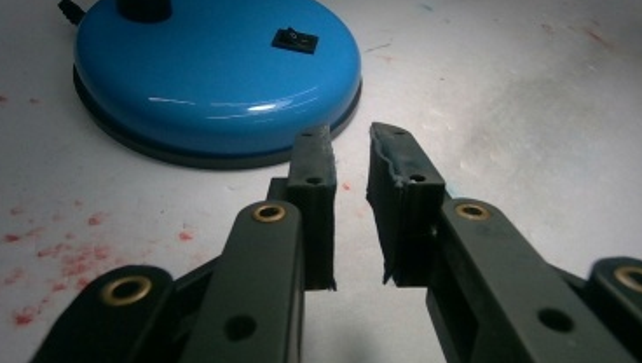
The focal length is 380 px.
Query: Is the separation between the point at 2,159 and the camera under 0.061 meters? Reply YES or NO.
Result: NO
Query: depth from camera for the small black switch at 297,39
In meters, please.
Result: 0.192 meters
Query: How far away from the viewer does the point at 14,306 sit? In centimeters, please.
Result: 11.9 centimeters
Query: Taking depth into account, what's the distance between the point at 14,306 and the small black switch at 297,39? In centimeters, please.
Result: 15.6 centimeters
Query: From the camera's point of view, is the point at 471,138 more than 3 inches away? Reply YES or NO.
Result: YES
